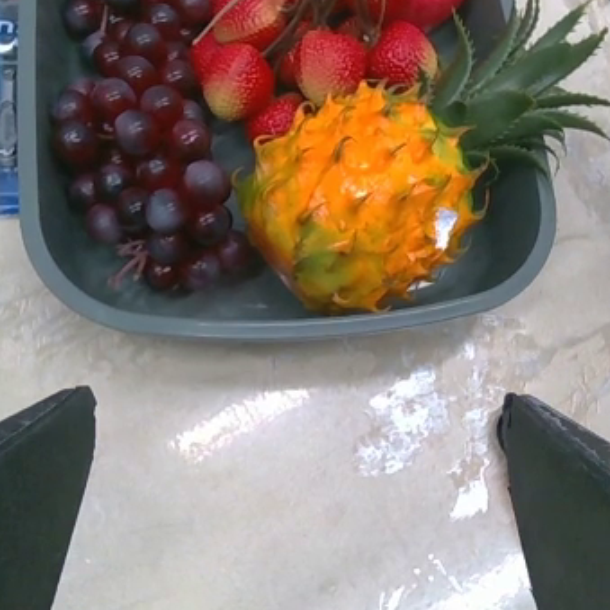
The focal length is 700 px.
Operator: If the left and right halves of the photo were swapped, would the part of the grey tray at (x=506, y=258) end up in the left half?
Robot: Yes
Operator: Pulling the grey tray at (x=506, y=258) to centre it in the picture: is the leading edge its left or right side?
Robot: Left
